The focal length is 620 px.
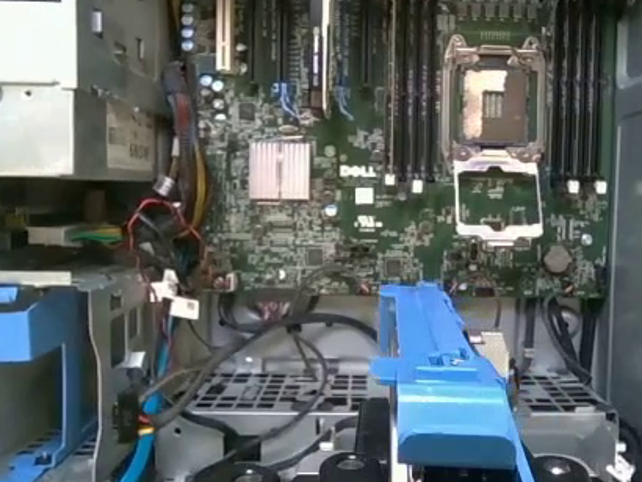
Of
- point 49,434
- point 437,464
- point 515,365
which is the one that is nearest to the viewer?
point 437,464

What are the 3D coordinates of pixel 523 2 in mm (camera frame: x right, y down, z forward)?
(151, -178, 447)

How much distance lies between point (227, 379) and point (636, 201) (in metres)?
0.324

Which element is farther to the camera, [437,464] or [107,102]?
[107,102]

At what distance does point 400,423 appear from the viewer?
0.337 feet

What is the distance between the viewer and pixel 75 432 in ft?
1.304

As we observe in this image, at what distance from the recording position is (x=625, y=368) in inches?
17.03

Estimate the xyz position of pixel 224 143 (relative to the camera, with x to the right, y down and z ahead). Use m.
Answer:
(-0.071, -0.073, 0.471)

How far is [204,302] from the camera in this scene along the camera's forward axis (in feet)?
1.604

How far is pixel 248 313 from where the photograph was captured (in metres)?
0.491

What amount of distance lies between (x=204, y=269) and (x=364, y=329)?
12.9cm

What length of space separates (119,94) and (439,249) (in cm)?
24.5

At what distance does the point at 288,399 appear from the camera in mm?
428

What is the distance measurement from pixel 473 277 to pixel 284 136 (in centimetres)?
17.9

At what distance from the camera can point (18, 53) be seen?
0.325 metres

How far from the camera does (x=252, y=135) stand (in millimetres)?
469

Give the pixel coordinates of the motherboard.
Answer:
[396, 104]

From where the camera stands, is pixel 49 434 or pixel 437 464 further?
pixel 49 434
